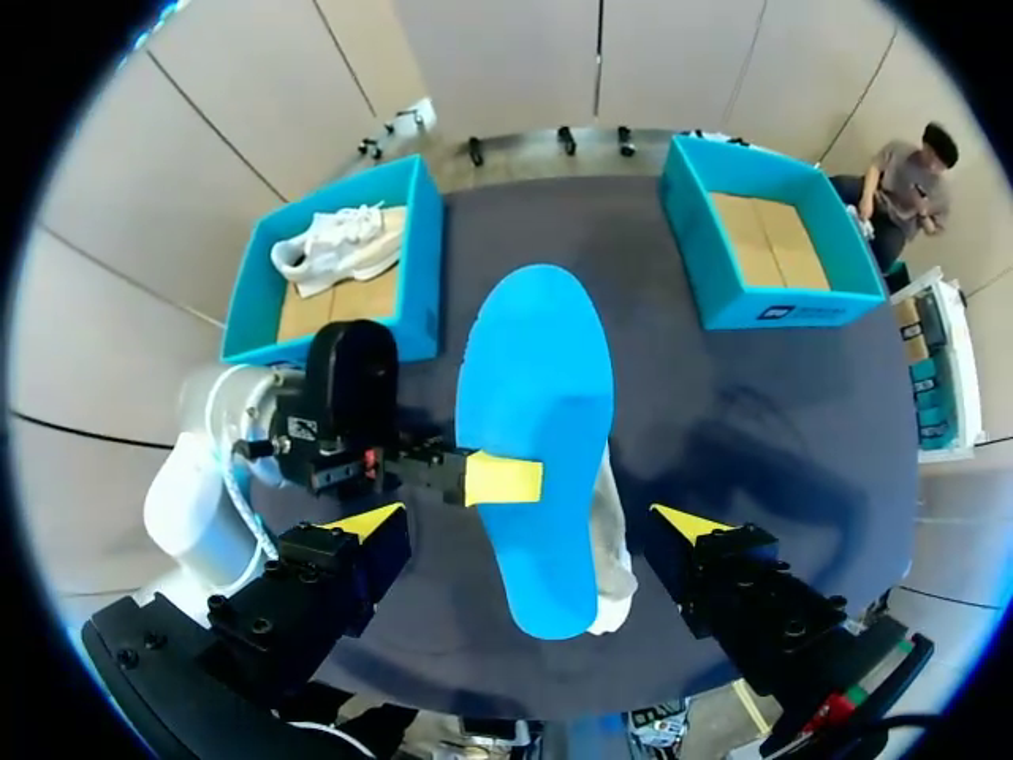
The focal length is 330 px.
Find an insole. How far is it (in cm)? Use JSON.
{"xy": [535, 368], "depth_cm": 18.4}
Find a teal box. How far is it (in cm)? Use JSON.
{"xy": [701, 167], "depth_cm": 44.0}
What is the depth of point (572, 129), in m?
1.512
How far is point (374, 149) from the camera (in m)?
1.601
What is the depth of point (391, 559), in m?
0.090
